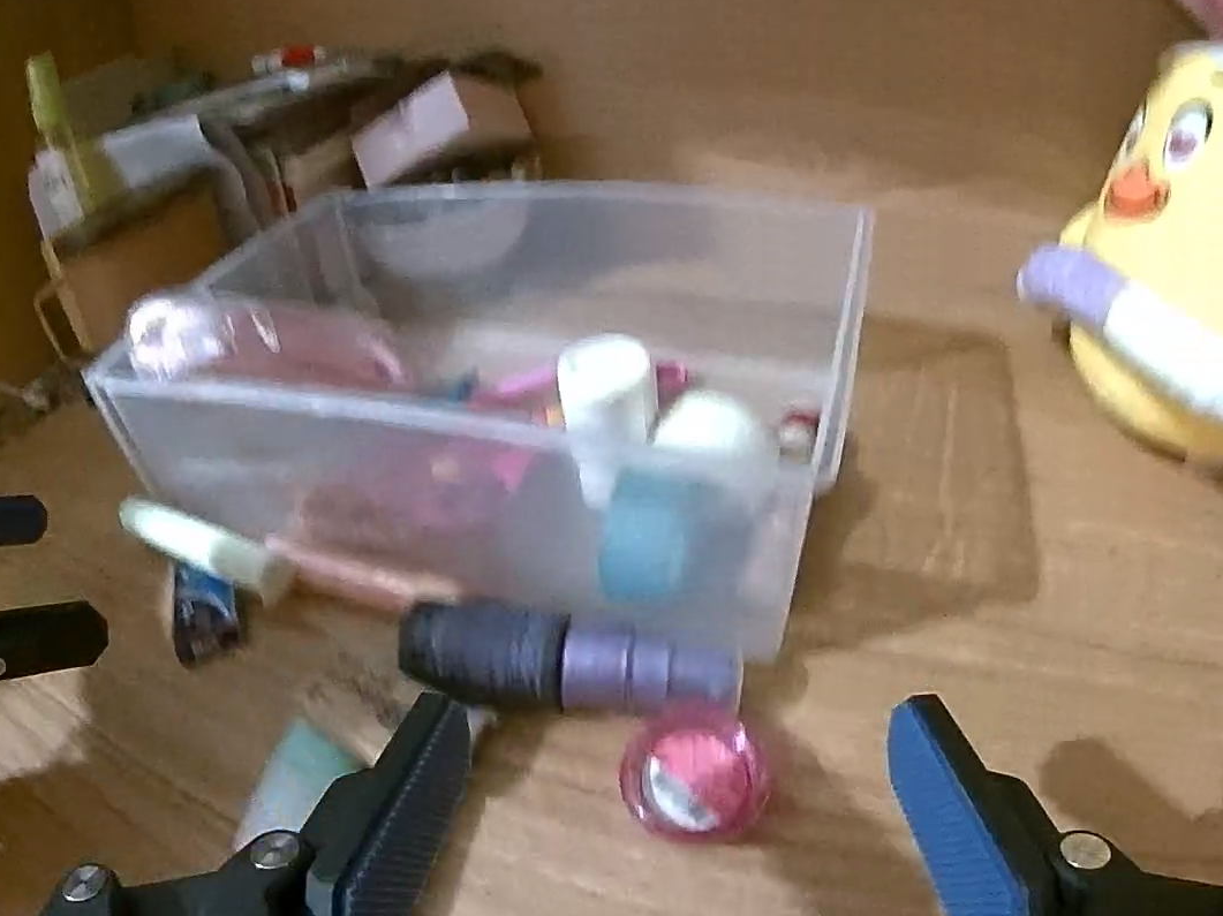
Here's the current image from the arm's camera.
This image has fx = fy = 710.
To push the pale green tube at [205, 549] off the nearer of the photo's left and right edges, which side of it do I poke, right or left?
right
If you packed items into a bag while scanning the picture left to right, would the pale green tube at [205, 549] go in after the round pink jar?
no
A vertical partition drawn in the image halfway between the teal tube at [292, 785] and the round pink jar splits the picture in two. Which part holds the teal tube at [292, 785]: left or right?
left
Scanning upward from the bottom edge of the image, which of the pale green tube at [205, 549] or the teal tube at [292, 785] do you hit last?
the pale green tube
